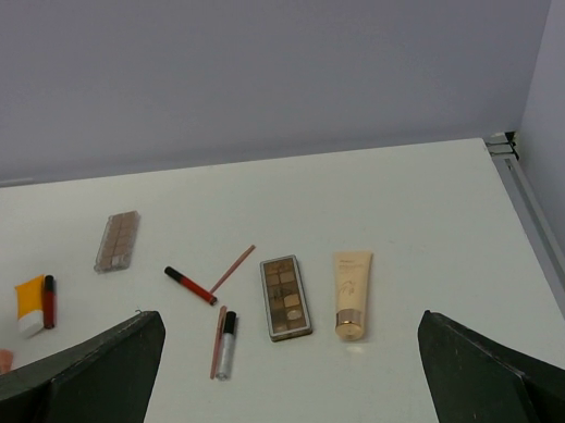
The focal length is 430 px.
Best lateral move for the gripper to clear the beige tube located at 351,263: left.
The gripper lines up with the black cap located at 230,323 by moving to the left.
